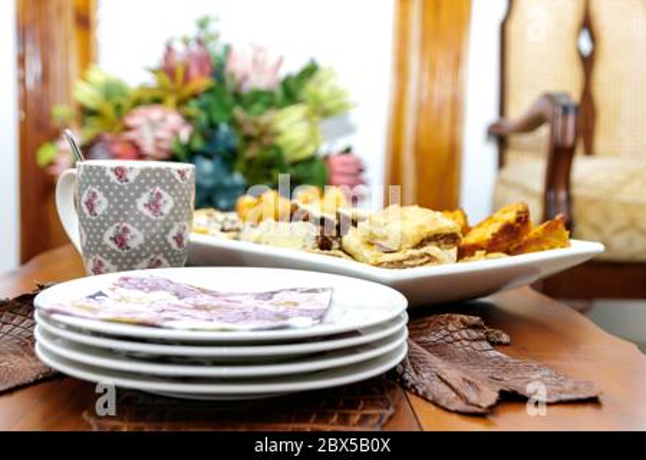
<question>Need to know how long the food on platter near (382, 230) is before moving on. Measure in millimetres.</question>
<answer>Measured along its longest side, the food on platter near (382, 230) is about 270 mm.</answer>
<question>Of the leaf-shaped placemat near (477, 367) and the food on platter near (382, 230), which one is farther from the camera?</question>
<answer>Of the food on platter near (382, 230) and the leaf-shaped placemat near (477, 367), the one sitting further away is the food on platter.</answer>
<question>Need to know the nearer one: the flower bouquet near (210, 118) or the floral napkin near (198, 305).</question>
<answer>From the camera's viewpoint, the closer of the flower bouquet near (210, 118) and the floral napkin near (198, 305) is the floral napkin.</answer>
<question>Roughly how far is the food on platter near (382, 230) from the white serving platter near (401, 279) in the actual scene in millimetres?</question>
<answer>The vector from the food on platter near (382, 230) to the white serving platter near (401, 279) has a length of 72 mm.</answer>
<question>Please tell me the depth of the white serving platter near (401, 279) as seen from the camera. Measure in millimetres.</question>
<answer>The camera depth at the white serving platter near (401, 279) is 683 mm.</answer>
